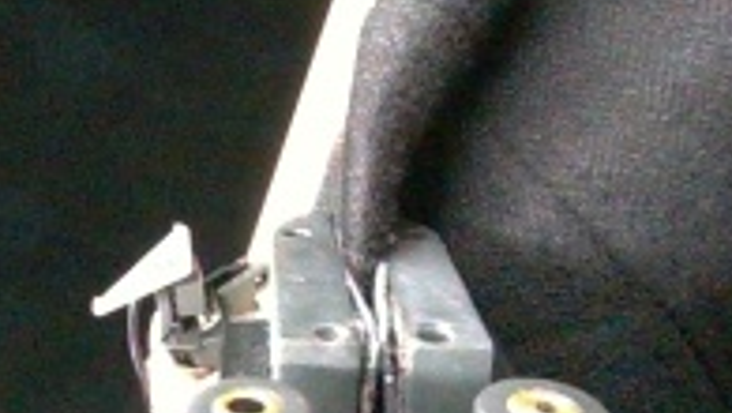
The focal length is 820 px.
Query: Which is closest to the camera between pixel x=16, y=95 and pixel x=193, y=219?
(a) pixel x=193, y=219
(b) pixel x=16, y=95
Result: b
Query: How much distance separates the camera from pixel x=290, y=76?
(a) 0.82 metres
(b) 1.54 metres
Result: b
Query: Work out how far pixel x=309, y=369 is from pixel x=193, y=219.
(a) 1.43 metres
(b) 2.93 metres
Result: a
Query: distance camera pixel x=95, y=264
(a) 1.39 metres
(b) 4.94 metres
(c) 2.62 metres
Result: a
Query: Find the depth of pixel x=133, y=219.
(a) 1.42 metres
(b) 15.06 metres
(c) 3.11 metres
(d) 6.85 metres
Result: a
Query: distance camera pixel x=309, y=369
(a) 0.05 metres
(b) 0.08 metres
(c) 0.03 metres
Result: b
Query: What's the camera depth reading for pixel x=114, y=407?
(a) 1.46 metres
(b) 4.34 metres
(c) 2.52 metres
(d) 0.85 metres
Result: a
